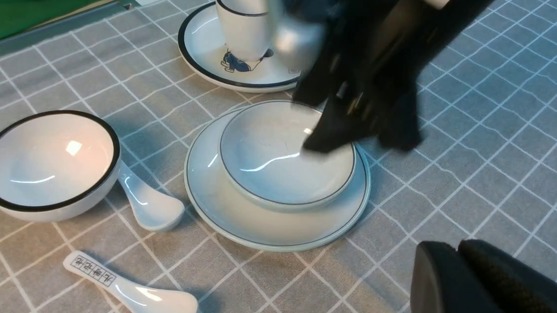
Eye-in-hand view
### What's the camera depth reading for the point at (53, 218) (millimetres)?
359mm

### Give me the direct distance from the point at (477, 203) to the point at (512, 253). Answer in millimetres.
58mm

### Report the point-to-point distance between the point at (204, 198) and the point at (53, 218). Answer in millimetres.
125mm

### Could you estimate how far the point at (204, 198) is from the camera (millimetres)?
415mm

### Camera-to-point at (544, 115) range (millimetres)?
551mm

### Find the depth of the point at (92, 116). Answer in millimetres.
417mm

